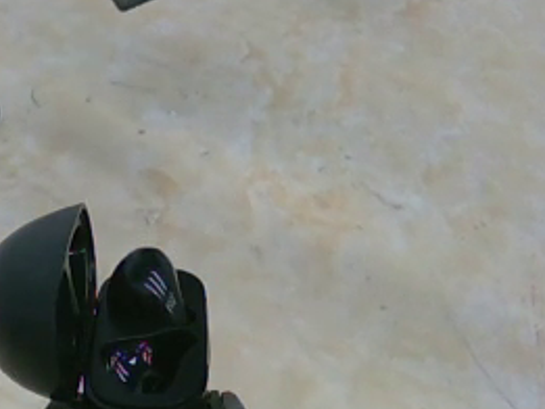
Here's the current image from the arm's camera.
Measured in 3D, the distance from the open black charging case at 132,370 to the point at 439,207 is 325 mm.
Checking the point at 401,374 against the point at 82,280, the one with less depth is the point at 82,280.
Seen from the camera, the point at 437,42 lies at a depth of 565 mm.
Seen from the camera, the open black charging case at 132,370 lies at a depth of 126 mm.
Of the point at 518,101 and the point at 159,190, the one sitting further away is the point at 518,101.
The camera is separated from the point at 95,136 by 404 mm.
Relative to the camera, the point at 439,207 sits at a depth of 433 mm.
